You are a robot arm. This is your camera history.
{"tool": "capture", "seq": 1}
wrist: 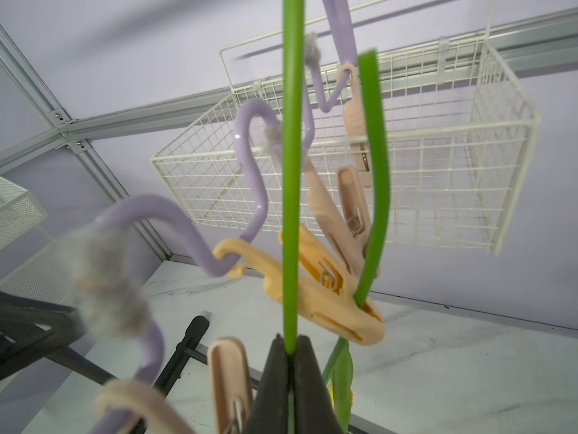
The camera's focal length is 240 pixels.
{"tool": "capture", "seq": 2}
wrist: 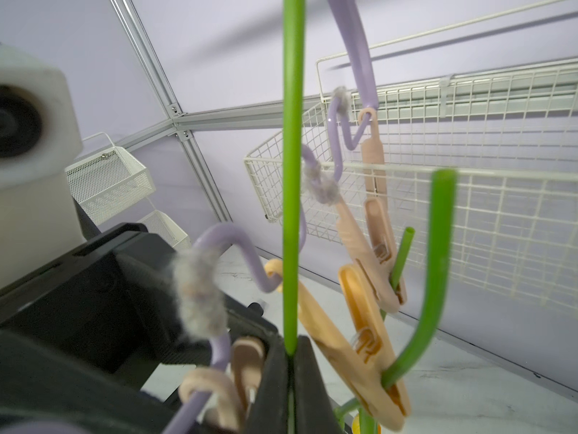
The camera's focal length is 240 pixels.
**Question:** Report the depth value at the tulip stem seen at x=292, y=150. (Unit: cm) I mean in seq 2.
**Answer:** 6 cm

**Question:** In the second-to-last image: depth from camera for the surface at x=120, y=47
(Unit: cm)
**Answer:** 36 cm

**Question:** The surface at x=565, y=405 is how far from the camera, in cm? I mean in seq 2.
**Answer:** 33 cm

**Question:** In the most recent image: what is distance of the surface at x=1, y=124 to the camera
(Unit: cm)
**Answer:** 7 cm

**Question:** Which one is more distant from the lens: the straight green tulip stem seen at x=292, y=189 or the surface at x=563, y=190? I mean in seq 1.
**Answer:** the surface at x=563, y=190

